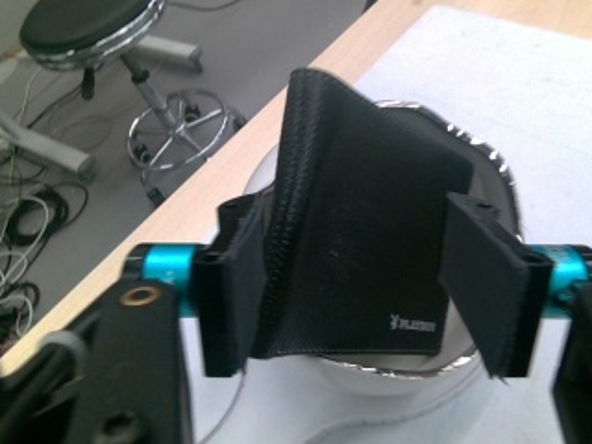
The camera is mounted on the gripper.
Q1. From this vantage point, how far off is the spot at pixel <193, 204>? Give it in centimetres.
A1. 34.6cm

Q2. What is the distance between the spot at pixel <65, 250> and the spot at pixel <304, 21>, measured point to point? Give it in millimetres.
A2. 1168mm

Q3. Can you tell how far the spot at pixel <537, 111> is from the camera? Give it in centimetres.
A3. 29.1cm

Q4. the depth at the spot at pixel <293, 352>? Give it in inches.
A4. 5.3in

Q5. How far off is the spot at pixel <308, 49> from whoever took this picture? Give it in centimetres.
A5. 144.0cm

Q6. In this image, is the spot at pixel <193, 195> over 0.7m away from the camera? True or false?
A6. false

